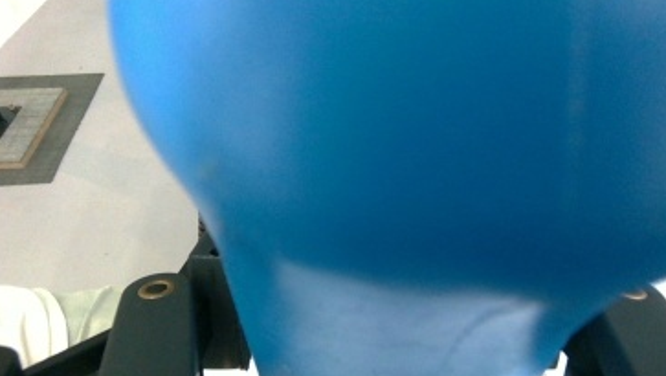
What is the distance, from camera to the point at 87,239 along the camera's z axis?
1106 mm

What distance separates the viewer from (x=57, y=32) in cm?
197.8

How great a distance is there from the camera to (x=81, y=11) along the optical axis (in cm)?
214.4

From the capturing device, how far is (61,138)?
1399 millimetres

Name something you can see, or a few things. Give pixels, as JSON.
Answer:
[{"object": "blue wall", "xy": [415, 112]}]

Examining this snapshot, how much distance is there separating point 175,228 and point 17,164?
2.039 ft

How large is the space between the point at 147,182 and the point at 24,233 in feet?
1.177

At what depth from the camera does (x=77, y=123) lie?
1456 millimetres

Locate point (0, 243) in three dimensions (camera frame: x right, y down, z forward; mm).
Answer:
(-932, 155, 1086)

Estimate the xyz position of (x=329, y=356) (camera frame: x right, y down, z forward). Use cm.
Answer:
(-0.1, 2.8, 6.6)

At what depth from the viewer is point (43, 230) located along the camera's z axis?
1121 mm

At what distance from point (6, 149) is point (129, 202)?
529 mm

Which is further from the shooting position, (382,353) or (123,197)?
(123,197)

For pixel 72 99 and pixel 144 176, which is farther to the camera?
pixel 72 99

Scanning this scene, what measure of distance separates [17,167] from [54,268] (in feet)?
1.564

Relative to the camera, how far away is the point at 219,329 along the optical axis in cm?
8.1

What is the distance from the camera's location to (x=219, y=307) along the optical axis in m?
0.080

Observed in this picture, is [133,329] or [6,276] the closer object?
[133,329]
